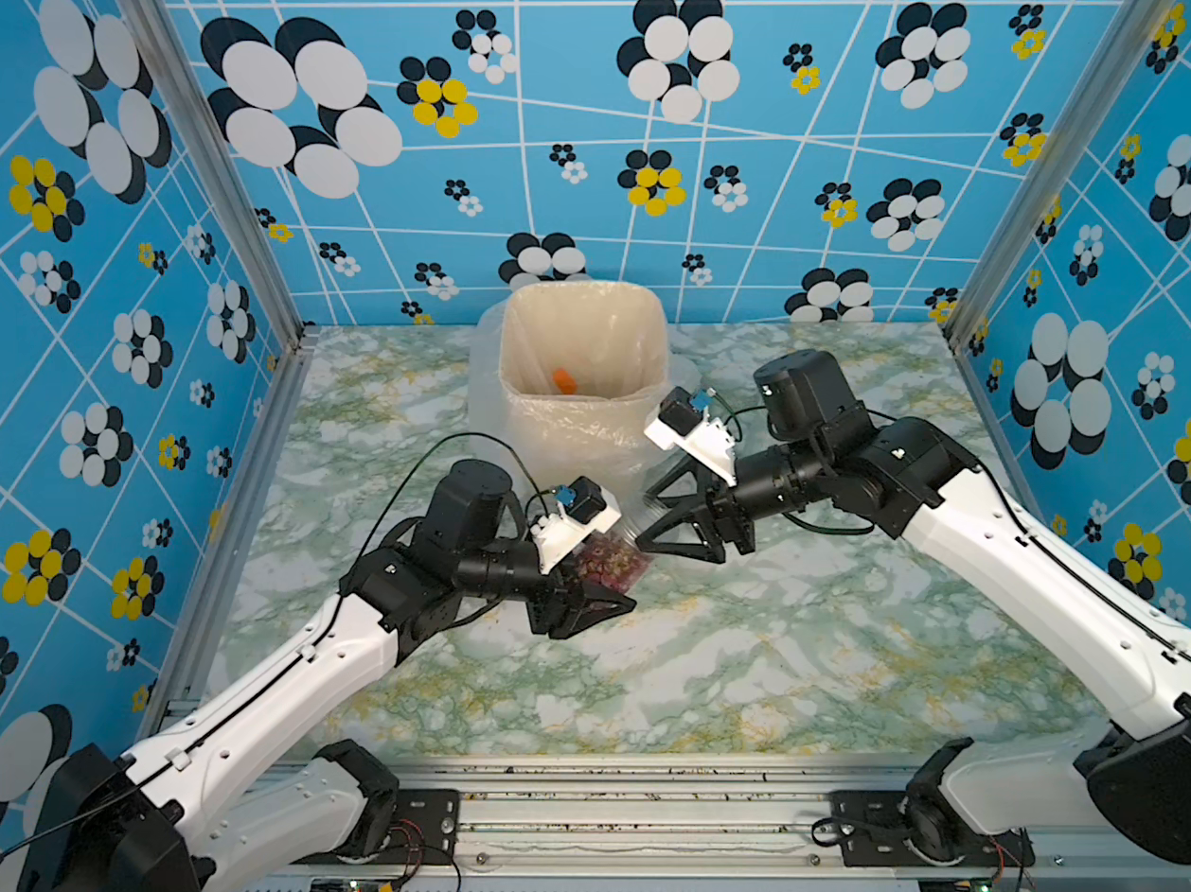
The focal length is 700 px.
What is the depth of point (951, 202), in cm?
106.7
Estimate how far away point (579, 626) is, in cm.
66.4
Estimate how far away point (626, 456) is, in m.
0.843
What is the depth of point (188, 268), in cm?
97.5
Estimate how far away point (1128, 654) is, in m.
0.420
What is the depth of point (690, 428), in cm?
60.2
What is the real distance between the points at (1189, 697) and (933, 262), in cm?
86.4
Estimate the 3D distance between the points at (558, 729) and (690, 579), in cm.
25.8
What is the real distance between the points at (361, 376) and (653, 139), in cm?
60.6
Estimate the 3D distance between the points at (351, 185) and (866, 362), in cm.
88.4
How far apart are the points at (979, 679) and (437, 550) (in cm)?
69.5
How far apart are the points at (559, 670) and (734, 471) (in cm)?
40.2
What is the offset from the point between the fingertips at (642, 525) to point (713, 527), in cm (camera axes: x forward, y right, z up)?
-7.6, 5.4, 1.3
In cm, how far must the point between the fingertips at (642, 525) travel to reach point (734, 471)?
11.0
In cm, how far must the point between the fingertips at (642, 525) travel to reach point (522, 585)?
12.7
